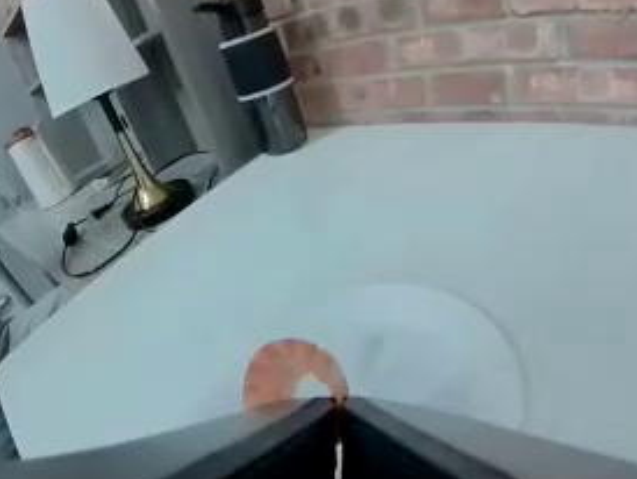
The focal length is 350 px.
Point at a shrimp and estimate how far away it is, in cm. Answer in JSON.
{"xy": [282, 375], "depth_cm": 12.0}
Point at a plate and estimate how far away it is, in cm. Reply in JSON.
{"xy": [452, 335], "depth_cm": 19.7}
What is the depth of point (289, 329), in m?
0.23
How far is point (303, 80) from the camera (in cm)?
58.0
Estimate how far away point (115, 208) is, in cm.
63.6
